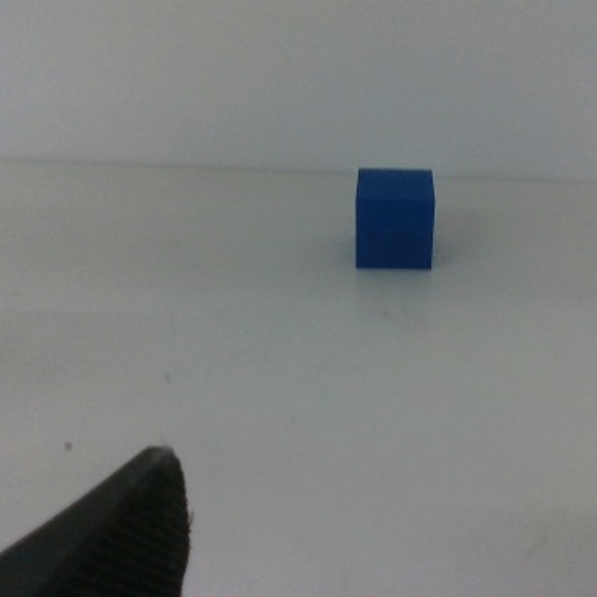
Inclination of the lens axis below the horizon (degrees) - 31°
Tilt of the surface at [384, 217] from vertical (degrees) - 6°
